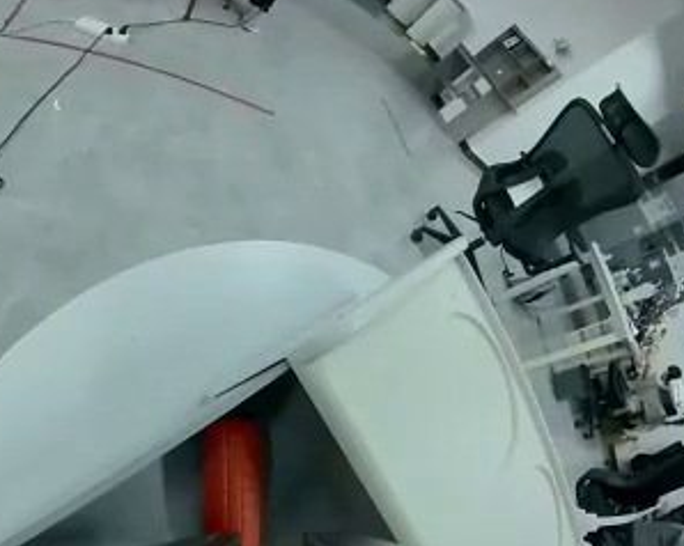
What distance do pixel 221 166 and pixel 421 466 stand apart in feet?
3.97

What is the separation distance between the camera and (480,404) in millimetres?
166

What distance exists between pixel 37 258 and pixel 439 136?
3215 millimetres

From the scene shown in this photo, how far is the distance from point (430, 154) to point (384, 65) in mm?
1201

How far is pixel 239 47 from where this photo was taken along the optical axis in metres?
1.69

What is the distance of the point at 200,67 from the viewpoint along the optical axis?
4.520 ft

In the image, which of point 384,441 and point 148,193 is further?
point 148,193

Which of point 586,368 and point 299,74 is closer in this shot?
point 299,74

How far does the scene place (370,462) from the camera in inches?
4.23

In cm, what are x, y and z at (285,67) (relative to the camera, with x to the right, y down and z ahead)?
(-26.5, -115.1, 187.4)

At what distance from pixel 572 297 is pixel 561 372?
1.67 meters

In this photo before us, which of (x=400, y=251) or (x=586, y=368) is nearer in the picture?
(x=400, y=251)

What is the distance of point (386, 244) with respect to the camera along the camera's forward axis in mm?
1637

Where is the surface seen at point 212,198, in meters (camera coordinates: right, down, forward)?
(-0.396, -0.248, 1.062)

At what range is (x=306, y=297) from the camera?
0.678ft

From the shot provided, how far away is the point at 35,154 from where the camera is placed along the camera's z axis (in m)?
0.73

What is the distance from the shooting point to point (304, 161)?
1.50 metres

